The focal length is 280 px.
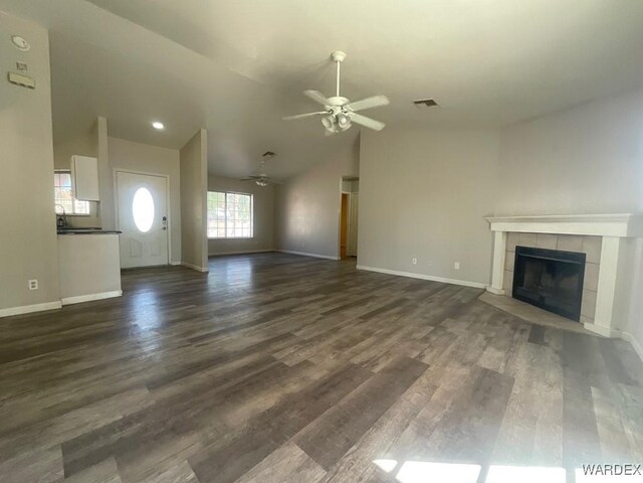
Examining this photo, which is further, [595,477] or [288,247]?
[288,247]

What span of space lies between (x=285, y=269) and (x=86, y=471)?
5.28 meters

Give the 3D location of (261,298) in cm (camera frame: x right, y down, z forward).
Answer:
(-86, 82, 401)

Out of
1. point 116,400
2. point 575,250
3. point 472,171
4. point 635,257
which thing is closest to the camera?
point 116,400

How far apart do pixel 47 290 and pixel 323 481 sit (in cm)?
396

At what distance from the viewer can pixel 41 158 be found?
321 centimetres

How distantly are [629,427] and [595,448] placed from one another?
384 millimetres

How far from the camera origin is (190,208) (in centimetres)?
629

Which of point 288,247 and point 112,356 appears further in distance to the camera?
point 288,247

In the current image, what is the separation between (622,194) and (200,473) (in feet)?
15.5

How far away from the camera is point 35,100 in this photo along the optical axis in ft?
10.3

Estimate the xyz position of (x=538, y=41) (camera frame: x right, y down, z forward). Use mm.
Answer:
(1936, -1783, 2484)

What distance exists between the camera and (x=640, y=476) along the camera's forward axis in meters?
1.30

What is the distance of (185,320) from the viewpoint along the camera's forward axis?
3.08 meters

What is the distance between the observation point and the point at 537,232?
394 cm

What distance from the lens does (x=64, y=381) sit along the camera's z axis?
74.7 inches

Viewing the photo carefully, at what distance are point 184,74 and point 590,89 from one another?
532 centimetres

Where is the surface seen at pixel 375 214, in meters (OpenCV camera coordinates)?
(1.22, -0.61, 6.32)

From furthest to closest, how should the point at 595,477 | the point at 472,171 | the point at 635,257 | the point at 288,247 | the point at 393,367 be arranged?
the point at 288,247, the point at 472,171, the point at 635,257, the point at 393,367, the point at 595,477

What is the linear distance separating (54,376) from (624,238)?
528cm

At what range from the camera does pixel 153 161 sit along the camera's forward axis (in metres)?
6.33

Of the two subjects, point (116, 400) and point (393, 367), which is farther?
point (393, 367)

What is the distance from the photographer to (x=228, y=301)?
3.83m
